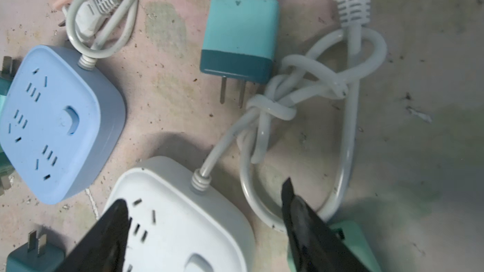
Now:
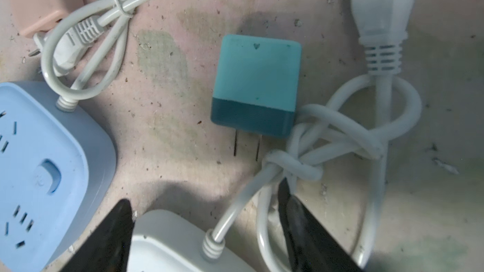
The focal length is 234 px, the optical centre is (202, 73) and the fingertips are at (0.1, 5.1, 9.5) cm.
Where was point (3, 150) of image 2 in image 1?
[37, 100]
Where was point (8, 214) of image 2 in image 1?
[38, 152]
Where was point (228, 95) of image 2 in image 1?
[213, 46]
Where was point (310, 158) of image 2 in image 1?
[285, 101]
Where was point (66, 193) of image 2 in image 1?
[82, 133]
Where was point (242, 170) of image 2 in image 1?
[230, 121]
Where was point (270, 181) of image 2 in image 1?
[251, 124]
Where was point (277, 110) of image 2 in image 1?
[254, 57]
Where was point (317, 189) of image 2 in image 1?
[298, 138]
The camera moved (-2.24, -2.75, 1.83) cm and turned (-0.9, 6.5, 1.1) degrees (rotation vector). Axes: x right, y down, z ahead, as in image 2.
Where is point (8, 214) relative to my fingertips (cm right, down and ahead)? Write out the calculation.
Same point in image 1: (38, 152)
Lens distortion: small
With the camera's turn undone = (38, 152) rotated by (0.9, -6.5, -1.1) degrees = (-2, 159)
Parallax in y = 159 − 214 = -55 px
Pixels from centre = 159 − 73 = 86 px
Depth = (focal length × move down − pixels from centre × move ahead) / parallax = (234 × (-2.75) − 86 × 1.83) / (-55) = (-643.5 − 157.38) / (-55) = -800.88 / (-55) = 14.6 cm
Right of the camera ≈ -12.2 cm
Down from the camera ≈ 8.2 cm
From the fingertips = (right, down, depth) − fingertips = (-12.2, 8.2, 14.6) − (0.1, 5.1, 9.5) = (-12.3, 3.1, 5.1) cm
Would closing now pinch that exact spot? no
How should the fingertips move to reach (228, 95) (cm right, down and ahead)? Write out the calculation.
Same point in image 1: (213, 46)
Lens distortion: small
With the camera's turn undone = (213, 46) rotated by (0.9, -6.5, -1.1) degrees = (186, 42)
Parallax in y = 42 − 95 = -53 px
Pixels from centre = 42 − 73 = -31 px
Depth = (focal length × move down − pixels from centre × move ahead) / parallax = (234 × (-2.75) − (-31) × 1.83) / (-53) = (-643.5 − (-56.73)) / (-53) = -586.77 / (-53) = 11.1 cm
Right of the camera = (x − centre x) × depth / focal length = (228 − 202) × 11.1 / 234 = 1.2 cm
Down from the camera = (y − centre y) × depth / focal length = (95 − 73) × 11.1 / 234 = 1.0 cm
From the fingertips = (right, down, depth) − fingertips = (1.2, 1.0, 11.1) − (0.1, 5.1, 9.5) = (1.1, -4.1, 1.6) cm
Would closing now pinch that exact spot? no
